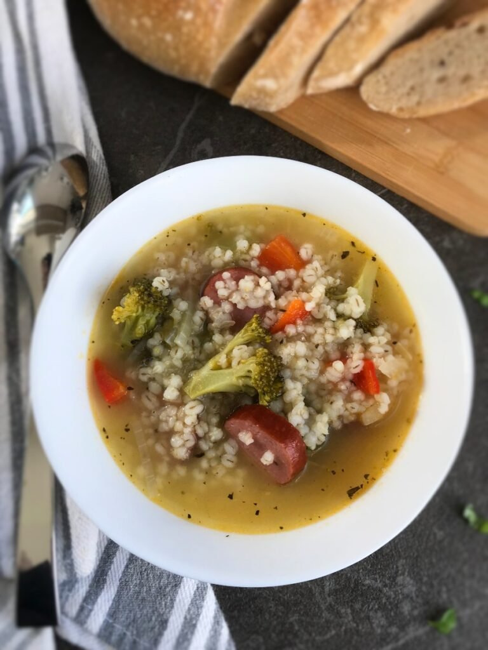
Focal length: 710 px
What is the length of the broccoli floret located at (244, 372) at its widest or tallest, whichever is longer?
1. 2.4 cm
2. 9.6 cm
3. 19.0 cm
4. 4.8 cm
4
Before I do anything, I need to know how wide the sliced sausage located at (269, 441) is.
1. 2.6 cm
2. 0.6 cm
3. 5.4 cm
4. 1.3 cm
1
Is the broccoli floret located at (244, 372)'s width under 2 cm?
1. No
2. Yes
1
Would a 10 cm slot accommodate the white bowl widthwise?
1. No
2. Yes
1
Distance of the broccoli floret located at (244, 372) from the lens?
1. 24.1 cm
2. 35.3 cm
2
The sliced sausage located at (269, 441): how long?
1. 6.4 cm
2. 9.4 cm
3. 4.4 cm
3
